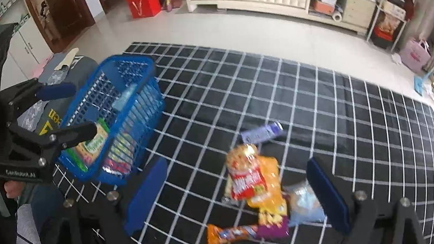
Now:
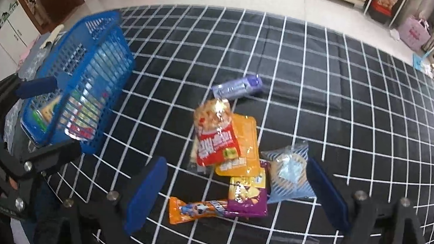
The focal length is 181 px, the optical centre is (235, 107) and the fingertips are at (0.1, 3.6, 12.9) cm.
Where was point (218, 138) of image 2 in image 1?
[250, 177]
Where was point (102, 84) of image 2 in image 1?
[138, 125]
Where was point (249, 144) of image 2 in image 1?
[272, 180]
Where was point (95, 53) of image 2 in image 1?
[135, 100]
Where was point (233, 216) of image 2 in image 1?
[260, 237]
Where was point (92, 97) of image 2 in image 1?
[130, 137]
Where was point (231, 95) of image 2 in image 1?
[257, 140]
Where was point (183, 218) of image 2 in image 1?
[221, 241]
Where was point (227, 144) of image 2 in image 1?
[257, 182]
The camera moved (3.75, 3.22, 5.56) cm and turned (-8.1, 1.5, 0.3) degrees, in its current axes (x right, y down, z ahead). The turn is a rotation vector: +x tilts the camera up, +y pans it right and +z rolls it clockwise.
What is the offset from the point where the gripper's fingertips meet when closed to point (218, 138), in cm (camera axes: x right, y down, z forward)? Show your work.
In image 1: (250, 177)
Lens distortion: small
Corrected for the turn = (250, 177) rotated by (8.1, -1.5, -0.3) degrees = (245, 149)
Parallax in x = 245 − 218 = 27 px
Pixels from centre = 245 − 235 = 10 px
Depth = (focal length × move right − pixels from centre × move ahead) / parallax = (181 × 3.75 − 10 × 5.56) / 27 = (678.75 − 55.6) / 27 = 623.15 / 27 = 23.1 cm
Right of the camera = (x − centre x) × depth / focal length = (218 − 235) × 23.1 / 181 = -2.2 cm
Down from the camera = (y − centre y) × depth / focal length = (138 − 107) × 23.1 / 181 = 4.0 cm
From the fingertips = (right, down, depth) − fingertips = (-2.2, 4.0, 23.1) − (0.1, 3.6, 12.9) = (-2.3, 0.4, 10.2) cm
Is that point where the fingertips would close? no
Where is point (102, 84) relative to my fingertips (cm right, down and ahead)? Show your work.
In image 1: (138, 125)
Lens distortion: too large to triangulate
Depth by eye ≈ 24.5 cm
Right of the camera ≈ -22.7 cm
Down from the camera ≈ -3.9 cm
From the fingertips = (right, down, depth) − fingertips = (-22.7, -3.9, 24.5) − (0.1, 3.6, 12.9) = (-22.8, -7.5, 11.6) cm
Is that point where the fingertips would close? no
